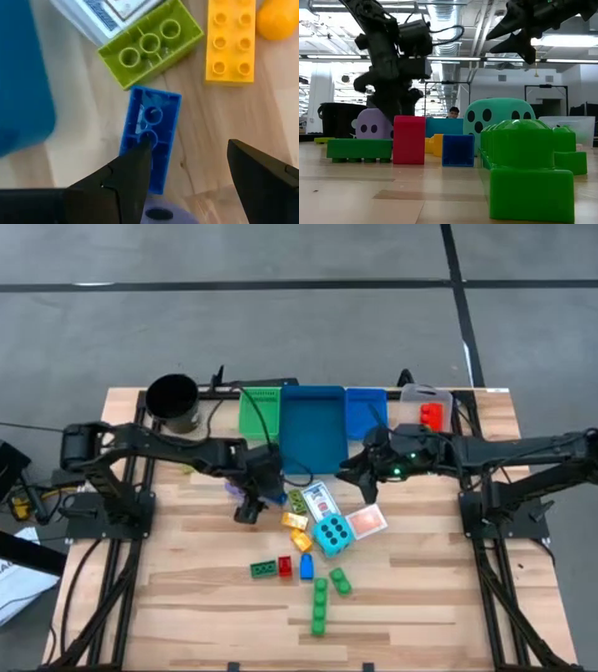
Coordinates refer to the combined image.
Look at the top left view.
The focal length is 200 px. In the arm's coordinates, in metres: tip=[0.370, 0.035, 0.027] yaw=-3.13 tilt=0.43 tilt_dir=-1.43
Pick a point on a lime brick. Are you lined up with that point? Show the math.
Lime brick: at (151, 43)
Spot straight below the gripper: (191, 143)
Offset right in the image ≈ -0.026 m
Offset up in the image ≈ 0.068 m
Image right, in the arm's axes = (cos(yaw), sin(yaw)) = (cos(-3.13), sin(-3.13)) = (-1.000, -0.012)
Image up, in the arm's axes = (-sin(yaw), cos(yaw)) = (0.012, -1.000)
Move = offset right * image right + offset up * image up = -0.026 * (-1.000, -0.012) + 0.068 * (0.012, -1.000) = (0.027, -0.068) m
Target = tip + move = (0.370, 0.035) + (0.027, -0.068) = (0.397, -0.033) m
Length of the move = sqrt(0.027^2 + (-0.068)^2) = 0.073 m
Lined up (within 0.02 m)? 0.073 >= 0.02, so no
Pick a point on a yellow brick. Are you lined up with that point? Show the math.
Yellow brick: at (229, 40)
Spot straight below the gripper: (191, 143)
Offset right in the image ≈ 0.025 m
Offset up in the image ≈ 0.069 m
Image right, in the arm's axes = (cos(yaw), sin(yaw)) = (cos(-3.13), sin(-3.13)) = (-1.000, -0.012)
Image up, in the arm's axes = (-sin(yaw), cos(yaw)) = (0.012, -1.000)
Move = offset right * image right + offset up * image up = 0.025 * (-1.000, -0.012) + 0.069 * (0.012, -1.000) = (-0.024, -0.069) m
Target = tip + move = (0.370, 0.035) + (-0.024, -0.069) = (0.346, -0.034) m
Length of the move = sqrt((-0.024)^2 + (-0.069)^2) = 0.073 m
Lined up (within 0.02 m)? 0.073 >= 0.02, so no
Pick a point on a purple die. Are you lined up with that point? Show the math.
Purple die: at (160, 214)
Spot straight below the gripper: (191, 143)
Offset right in the image ≈ -0.018 m
Offset up in the image ≈ -0.038 m
Image right, in the arm's axes = (cos(yaw), sin(yaw)) = (cos(-3.13), sin(-3.13)) = (-1.000, -0.012)
Image up, in the arm's axes = (-sin(yaw), cos(yaw)) = (0.012, -1.000)
Move = offset right * image right + offset up * image up = -0.018 * (-1.000, -0.012) + (-0.038) * (0.012, -1.000) = (0.018, 0.038) m
Target = tip + move = (0.370, 0.035) + (0.018, 0.038) = (0.388, 0.073) m
Length of the move = sqrt(0.018^2 + 0.038^2) = 0.042 m
Lined up (within 0.02 m)? 0.042 >= 0.02, so no
